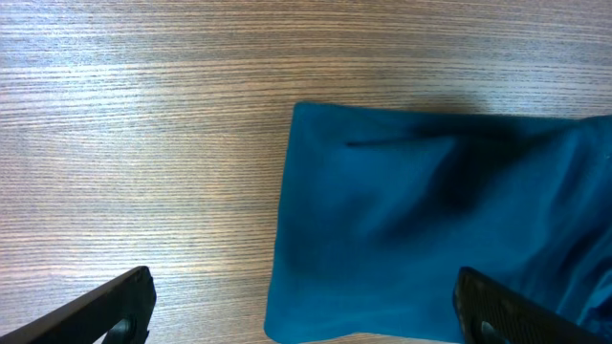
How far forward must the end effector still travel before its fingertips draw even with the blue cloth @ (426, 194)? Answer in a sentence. Depth-wise, along the approach, the blue cloth lies in front of the fingers by 0.114 metres.
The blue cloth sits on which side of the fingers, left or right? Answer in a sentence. To center on the blue cloth, the arm must translate right.
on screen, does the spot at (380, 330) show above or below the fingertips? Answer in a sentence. The spot at (380, 330) appears below the fingertips in the camera image.
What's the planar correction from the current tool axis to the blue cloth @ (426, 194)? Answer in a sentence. The sideways and vertical offset from the gripper's axis to the blue cloth @ (426, 194) is 0.083 metres to the right and 0.035 metres down.
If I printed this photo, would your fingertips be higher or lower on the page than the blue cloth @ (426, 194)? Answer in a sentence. The fingertips are lower in the photo.
